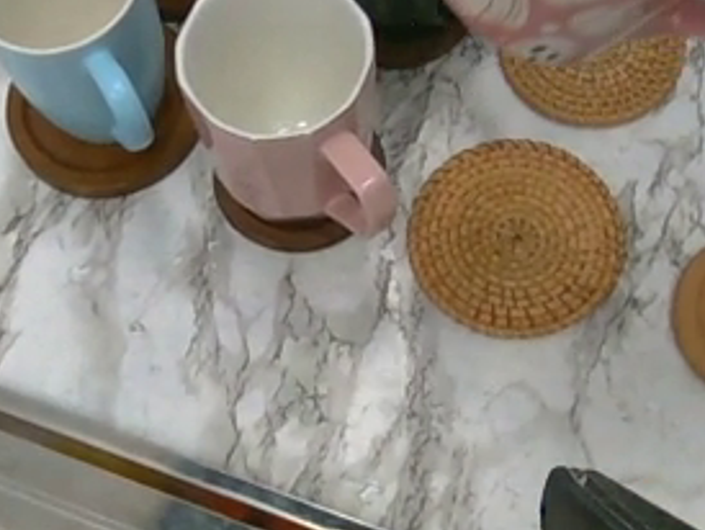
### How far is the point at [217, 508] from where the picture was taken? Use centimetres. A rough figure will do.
47 centimetres.

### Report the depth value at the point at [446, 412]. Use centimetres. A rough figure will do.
Estimated at 49 centimetres.

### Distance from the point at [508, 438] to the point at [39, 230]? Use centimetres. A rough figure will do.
Approximately 27 centimetres.

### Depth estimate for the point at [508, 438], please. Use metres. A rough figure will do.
Its depth is about 0.48 metres.

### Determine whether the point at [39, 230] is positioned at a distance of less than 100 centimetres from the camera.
Yes

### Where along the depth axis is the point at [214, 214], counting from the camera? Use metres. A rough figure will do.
The point at [214, 214] sits about 0.53 metres away.

